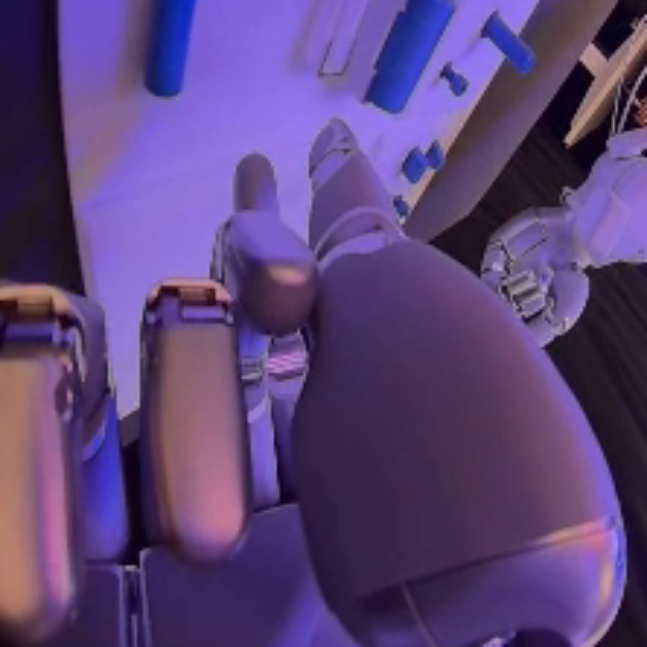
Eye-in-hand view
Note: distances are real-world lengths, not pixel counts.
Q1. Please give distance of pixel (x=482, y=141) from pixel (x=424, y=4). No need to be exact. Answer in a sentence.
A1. The 3D distance between pixel (x=482, y=141) and pixel (x=424, y=4) comes to 40 cm.

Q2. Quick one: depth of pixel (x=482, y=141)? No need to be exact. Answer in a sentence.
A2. Looking through the camera, pixel (x=482, y=141) is about 50 cm away.

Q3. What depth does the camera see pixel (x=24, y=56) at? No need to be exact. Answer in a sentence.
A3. The camera is separated from pixel (x=24, y=56) by 9 cm.

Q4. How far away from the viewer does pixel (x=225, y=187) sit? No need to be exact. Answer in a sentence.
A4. The camera is separated from pixel (x=225, y=187) by 20 cm.

